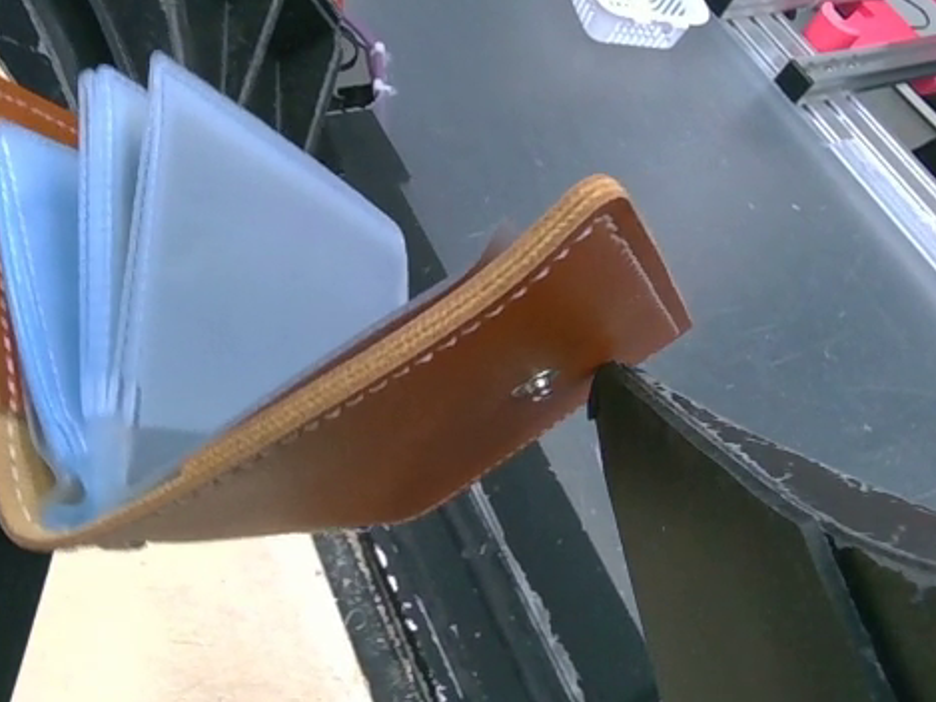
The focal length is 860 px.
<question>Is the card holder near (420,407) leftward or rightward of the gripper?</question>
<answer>My answer: right.</answer>
